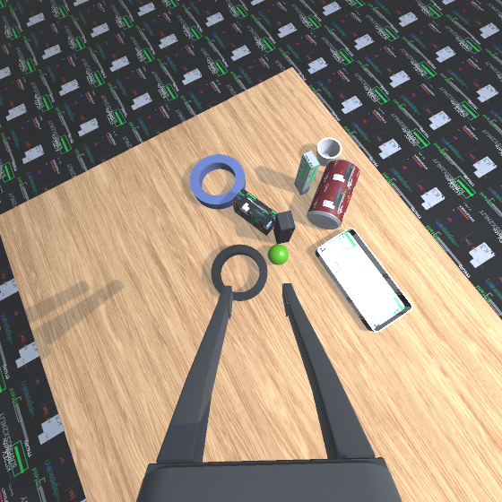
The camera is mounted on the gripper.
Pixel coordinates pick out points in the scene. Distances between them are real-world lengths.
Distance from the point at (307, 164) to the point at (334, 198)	7.8 centimeters
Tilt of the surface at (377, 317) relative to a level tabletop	0°
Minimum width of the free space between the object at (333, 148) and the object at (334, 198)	0.9 centimeters
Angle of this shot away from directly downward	14°
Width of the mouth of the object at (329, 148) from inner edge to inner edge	4.2 centimeters
